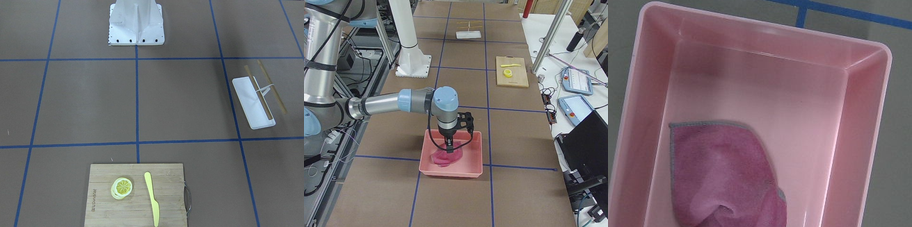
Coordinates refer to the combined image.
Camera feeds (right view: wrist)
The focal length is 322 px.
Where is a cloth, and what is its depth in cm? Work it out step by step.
Pixel: (726, 196)
Endpoints: (671, 198), (784, 196)
Apparent span = √((784 - 671)² + (198 - 196)²) = 113 px
True span ≈ 14.2 cm
Depth = focal length · true span / apparent span = 322 · 14.2 / 113 = 40.5 cm
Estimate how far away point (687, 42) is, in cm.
40.4
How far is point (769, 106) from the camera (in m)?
0.410
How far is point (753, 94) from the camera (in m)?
0.409
